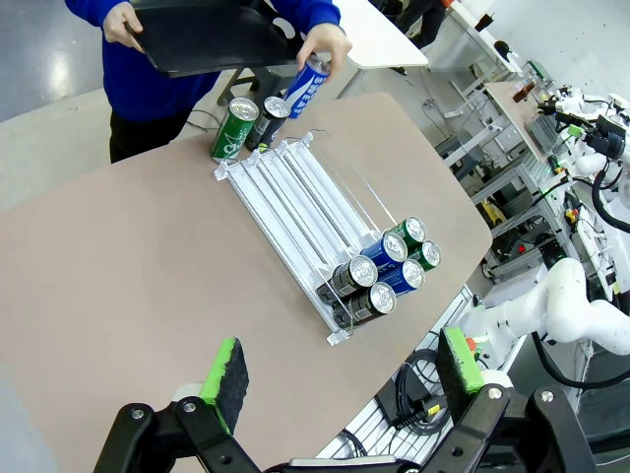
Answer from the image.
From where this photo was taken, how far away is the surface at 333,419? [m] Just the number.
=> 0.552
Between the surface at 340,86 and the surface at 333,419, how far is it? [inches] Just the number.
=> 93.1
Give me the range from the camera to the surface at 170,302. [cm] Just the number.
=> 50.5
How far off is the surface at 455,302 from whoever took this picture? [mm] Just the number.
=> 1035
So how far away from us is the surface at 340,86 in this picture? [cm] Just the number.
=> 243.4
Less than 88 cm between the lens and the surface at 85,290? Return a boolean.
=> True
